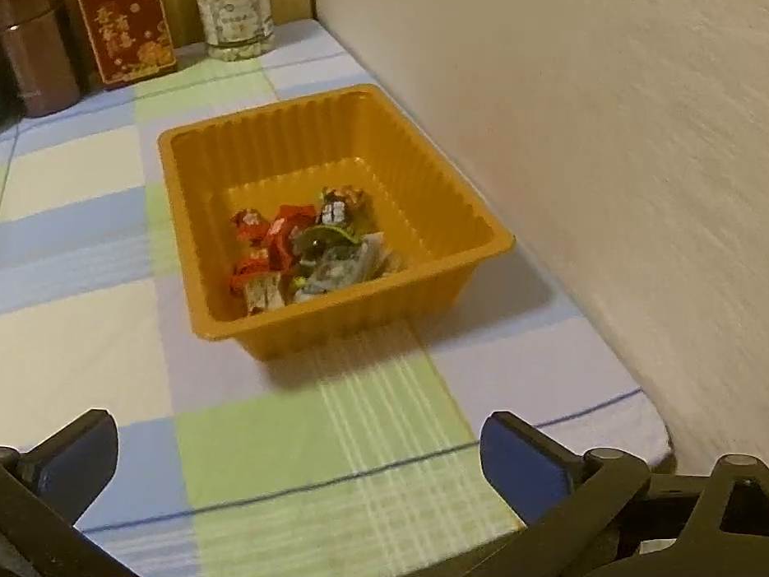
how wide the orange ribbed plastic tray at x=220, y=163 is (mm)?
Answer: 215 mm wide.
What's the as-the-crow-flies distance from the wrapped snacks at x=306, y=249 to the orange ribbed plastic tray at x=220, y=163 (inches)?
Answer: Around 6.0 in, point to point.
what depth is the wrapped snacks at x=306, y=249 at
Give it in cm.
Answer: About 46.4 cm.
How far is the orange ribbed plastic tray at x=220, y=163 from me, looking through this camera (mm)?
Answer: Depth: 564 mm.
